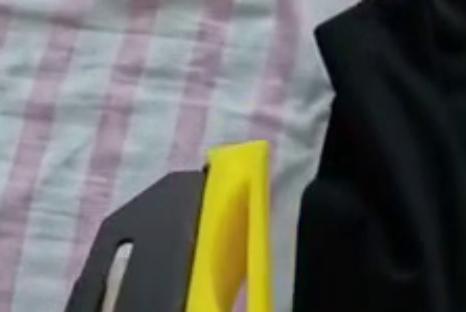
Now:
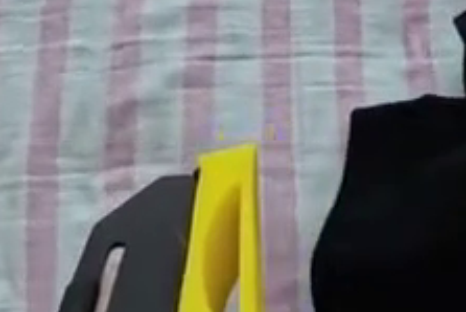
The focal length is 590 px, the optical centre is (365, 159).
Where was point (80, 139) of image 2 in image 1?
out of view
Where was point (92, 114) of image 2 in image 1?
out of view
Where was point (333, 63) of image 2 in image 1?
out of view
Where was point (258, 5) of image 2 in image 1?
out of view
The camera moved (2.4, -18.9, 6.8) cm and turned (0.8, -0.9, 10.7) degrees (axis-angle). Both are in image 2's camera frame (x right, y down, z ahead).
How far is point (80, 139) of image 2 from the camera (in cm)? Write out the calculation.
Match in image 1: out of view, so can't triangulate
Depth ~ 29.6 cm
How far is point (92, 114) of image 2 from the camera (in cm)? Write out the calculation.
Match in image 1: out of view, so can't triangulate
Depth ~ 30.1 cm
